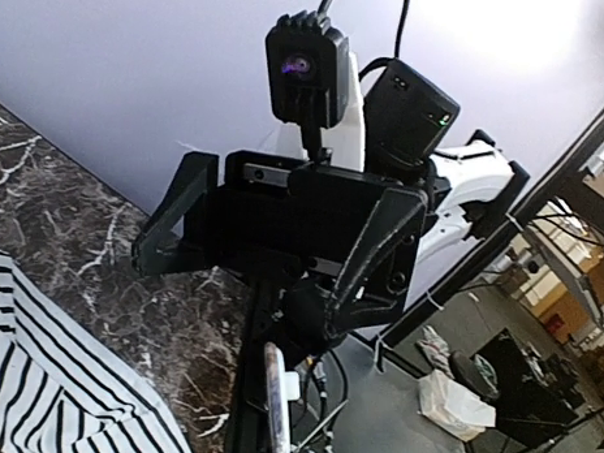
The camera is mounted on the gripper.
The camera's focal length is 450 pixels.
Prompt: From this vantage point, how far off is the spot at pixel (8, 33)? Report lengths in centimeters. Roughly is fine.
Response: 58 cm

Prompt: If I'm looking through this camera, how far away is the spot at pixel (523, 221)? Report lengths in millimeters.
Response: 715 mm

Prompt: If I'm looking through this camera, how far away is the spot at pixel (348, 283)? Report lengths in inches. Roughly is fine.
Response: 6 in

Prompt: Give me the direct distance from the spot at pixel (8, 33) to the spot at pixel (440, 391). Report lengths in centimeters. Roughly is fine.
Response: 100 cm

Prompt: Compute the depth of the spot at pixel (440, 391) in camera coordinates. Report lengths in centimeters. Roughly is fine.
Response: 78 cm

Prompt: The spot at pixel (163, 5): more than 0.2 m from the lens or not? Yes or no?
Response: Yes

